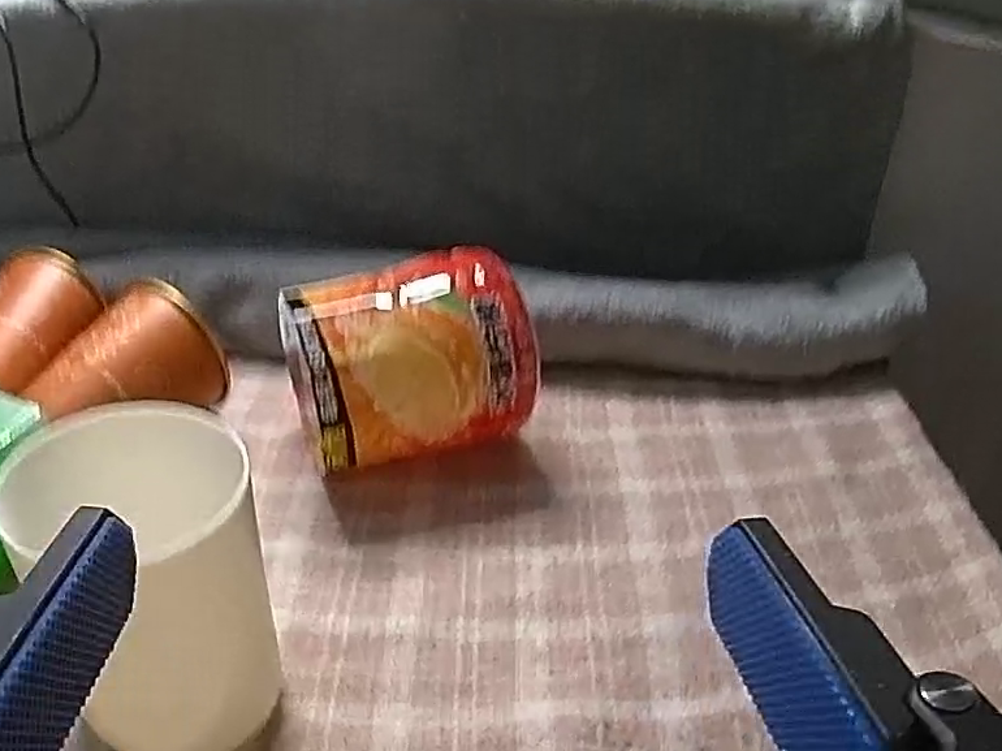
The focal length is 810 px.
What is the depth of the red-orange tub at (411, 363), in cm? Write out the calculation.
Physical span ≈ 8.2 cm
Edge pixels: (391, 266), (436, 456)
Apparent span = √((436 − 391)² + (456 − 266)²) = 195 px
Distance = focal length × physical span / apparent span = 810 × 8.2 / 195 = 34.1 cm
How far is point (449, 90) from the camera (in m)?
0.417
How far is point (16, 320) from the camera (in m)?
0.365
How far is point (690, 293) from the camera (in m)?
0.401
